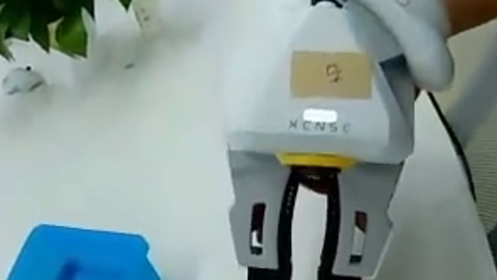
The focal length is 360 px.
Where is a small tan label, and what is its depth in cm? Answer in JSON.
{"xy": [322, 75], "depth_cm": 10.5}
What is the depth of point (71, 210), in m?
0.330
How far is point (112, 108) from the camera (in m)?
0.478
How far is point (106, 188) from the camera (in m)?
0.352
